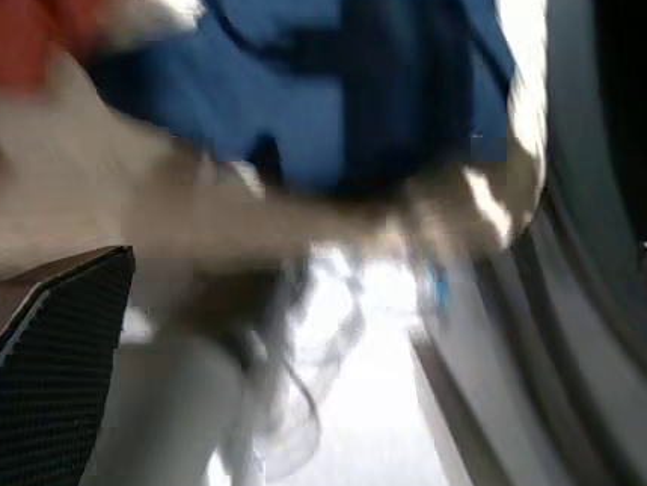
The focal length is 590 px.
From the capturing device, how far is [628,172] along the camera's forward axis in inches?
8.75

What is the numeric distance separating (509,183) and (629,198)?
0.045 m

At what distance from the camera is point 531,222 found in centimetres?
23.2

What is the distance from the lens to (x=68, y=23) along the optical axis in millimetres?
231

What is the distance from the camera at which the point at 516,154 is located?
9.04 inches

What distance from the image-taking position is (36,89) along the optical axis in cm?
23.2

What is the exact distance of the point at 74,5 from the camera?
0.230m

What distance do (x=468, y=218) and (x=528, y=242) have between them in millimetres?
26

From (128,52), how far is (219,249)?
0.085 m

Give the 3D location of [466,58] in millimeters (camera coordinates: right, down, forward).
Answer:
(52, -68, 211)

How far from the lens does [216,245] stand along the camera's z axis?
0.240 m

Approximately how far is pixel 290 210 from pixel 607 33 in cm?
14.5

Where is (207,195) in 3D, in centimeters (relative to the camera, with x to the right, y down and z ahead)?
(-4.7, -2.0, 24.0)

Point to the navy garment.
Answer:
(325, 29)

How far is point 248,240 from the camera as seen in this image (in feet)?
0.788
